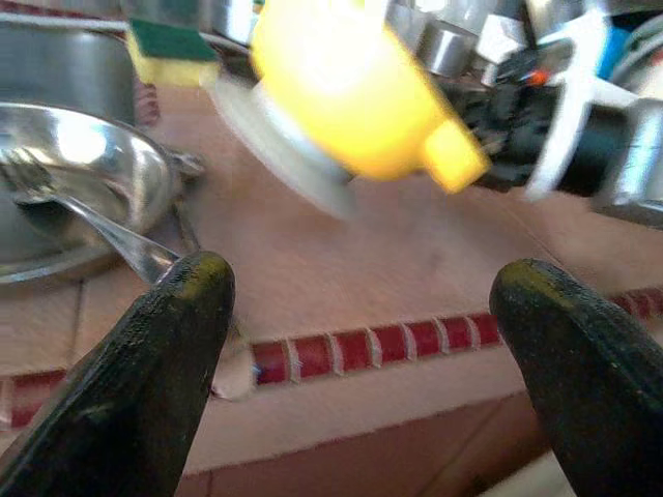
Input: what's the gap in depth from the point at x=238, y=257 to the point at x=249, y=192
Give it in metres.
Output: roughly 0.048 meters
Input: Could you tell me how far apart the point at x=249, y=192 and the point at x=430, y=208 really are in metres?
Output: roughly 0.126 meters
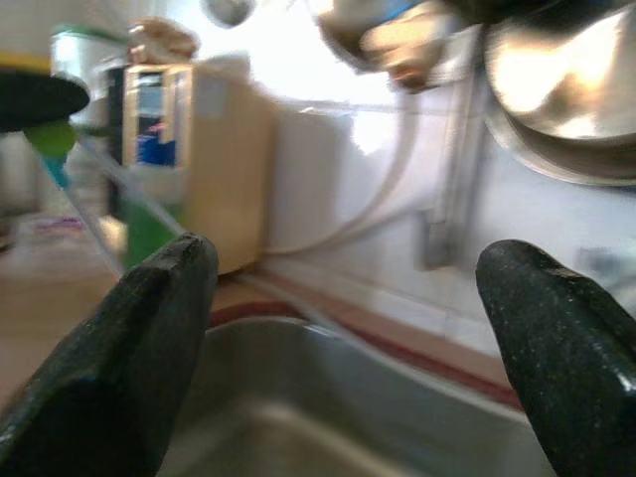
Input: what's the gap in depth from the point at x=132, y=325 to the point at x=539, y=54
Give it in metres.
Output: roughly 0.299 meters
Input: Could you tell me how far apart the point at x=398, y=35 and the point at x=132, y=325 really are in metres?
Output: roughly 0.293 meters
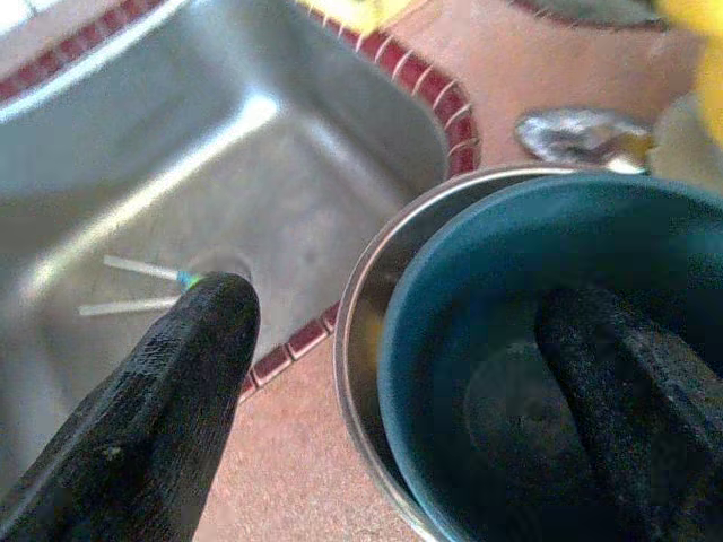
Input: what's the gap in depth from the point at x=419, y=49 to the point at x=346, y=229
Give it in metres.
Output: roughly 0.142 meters
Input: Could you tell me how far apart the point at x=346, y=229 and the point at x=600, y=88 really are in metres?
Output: roughly 0.230 meters
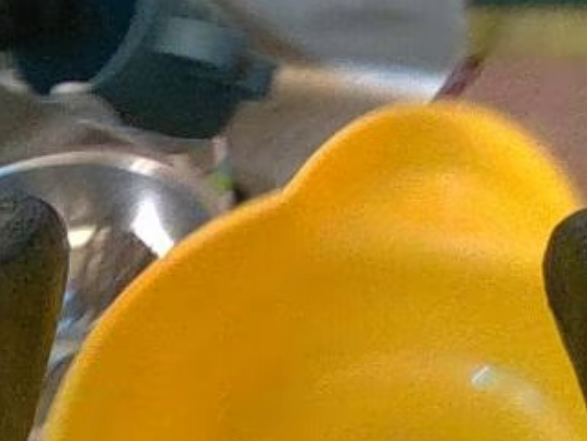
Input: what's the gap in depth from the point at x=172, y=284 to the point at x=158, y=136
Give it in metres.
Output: roughly 0.195 meters
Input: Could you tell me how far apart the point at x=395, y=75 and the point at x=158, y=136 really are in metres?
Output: roughly 0.262 meters
